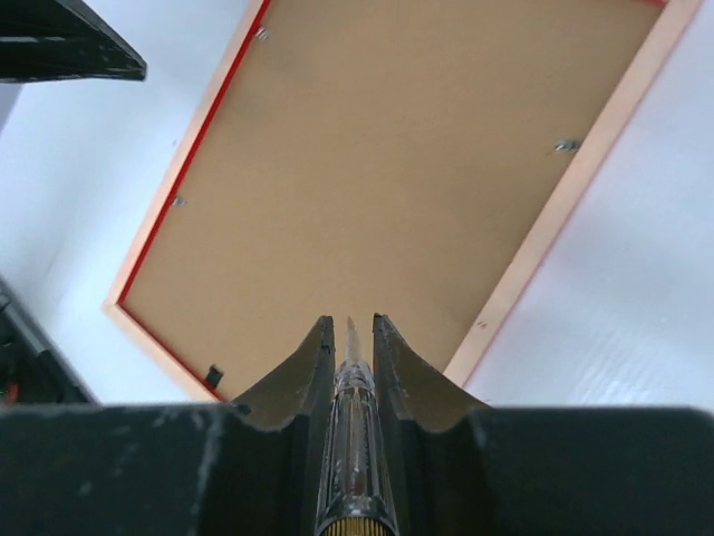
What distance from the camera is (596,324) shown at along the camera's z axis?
276 millimetres

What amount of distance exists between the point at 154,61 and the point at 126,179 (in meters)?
0.13

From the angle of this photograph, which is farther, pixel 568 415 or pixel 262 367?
pixel 262 367

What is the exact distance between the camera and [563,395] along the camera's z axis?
28.0 cm

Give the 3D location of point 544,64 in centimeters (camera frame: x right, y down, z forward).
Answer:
(12.9, -14.5, 29.9)

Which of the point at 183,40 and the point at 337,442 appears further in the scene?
the point at 183,40

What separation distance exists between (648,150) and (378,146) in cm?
18.3

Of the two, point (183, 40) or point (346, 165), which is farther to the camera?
point (183, 40)

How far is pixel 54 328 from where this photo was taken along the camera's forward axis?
48.9cm

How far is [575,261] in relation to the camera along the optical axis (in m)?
0.28

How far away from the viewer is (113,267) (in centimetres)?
45.7

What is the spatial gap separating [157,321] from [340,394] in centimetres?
36.0

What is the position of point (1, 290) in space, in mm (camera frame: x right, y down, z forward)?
(-435, 21, 526)

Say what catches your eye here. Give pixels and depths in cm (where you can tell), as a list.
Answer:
- clear-handled screwdriver [354,448]
- board [368,156]: 34.6 cm

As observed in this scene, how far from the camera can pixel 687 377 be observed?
256 mm

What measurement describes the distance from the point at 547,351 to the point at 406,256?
0.12 m

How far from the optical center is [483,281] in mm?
302

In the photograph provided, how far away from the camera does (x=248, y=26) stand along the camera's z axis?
1.333ft
